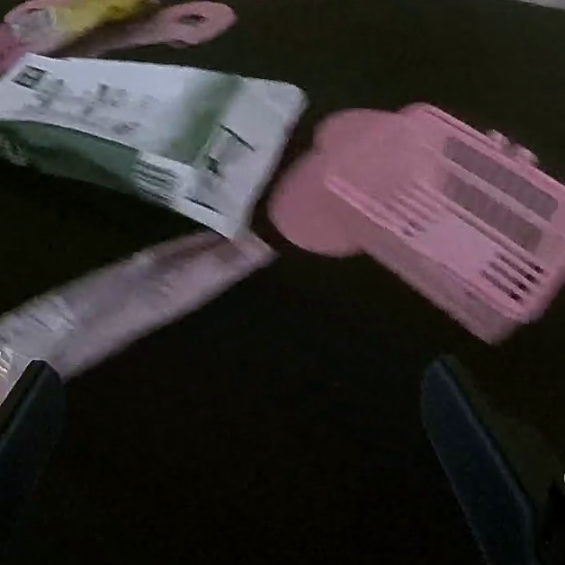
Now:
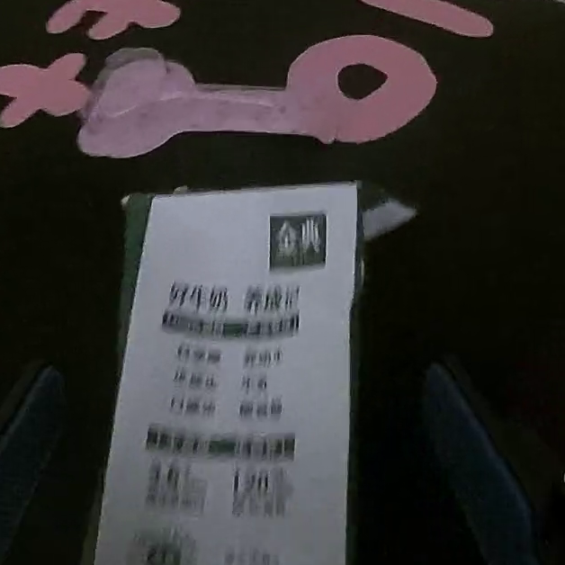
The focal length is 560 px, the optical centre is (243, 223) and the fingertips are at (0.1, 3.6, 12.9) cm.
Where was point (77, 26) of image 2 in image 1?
[24, 17]
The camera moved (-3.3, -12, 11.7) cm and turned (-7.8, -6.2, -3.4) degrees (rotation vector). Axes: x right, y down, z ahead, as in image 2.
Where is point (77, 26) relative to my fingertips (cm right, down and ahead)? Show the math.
Match in image 1: (24, 17)
Lens distortion: too large to triangulate
Depth ≈ 25.7 cm
Right of the camera ≈ -8.2 cm
Down from the camera ≈ -9.8 cm
Offset = (right, down, depth) - fingertips = (-8.2, -9.8, 25.7) - (0.1, 3.6, 12.9) = (-8.3, -13.4, 12.8) cm
If I closed now, would that point be between the fingertips? no
